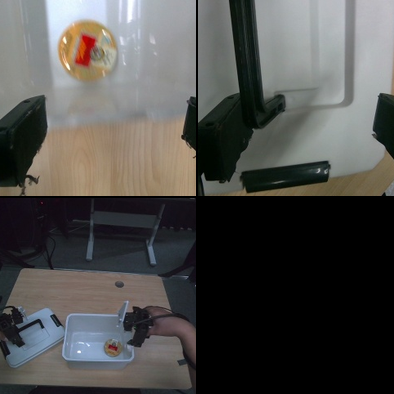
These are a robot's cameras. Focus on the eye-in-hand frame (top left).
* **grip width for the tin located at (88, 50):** 7.5 centimeters
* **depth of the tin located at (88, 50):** 22.7 centimeters
